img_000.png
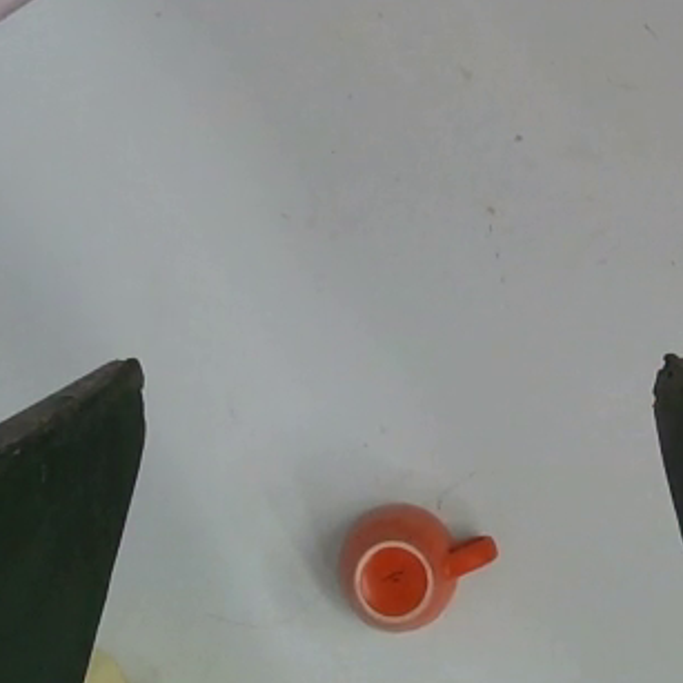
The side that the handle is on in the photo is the right.
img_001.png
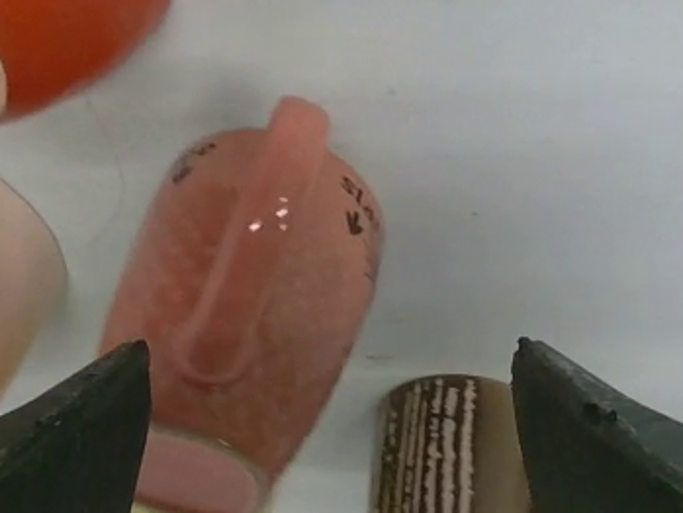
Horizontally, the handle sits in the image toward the left.
